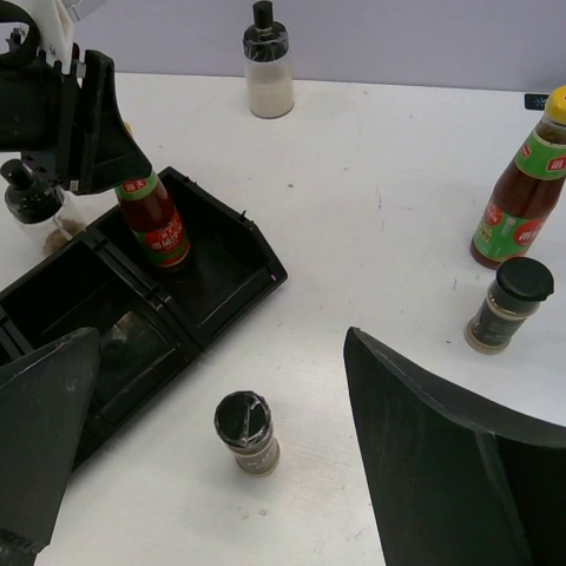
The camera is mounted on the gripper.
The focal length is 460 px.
Operator: I need to know whether the silver-lidded brown jar is less than 0.3 metres from the hand's fingertips.
Robot: yes
Operator: you're the gripper. is the red-sauce bottle less than 0.5 metres from your fingertips?
Robot: yes
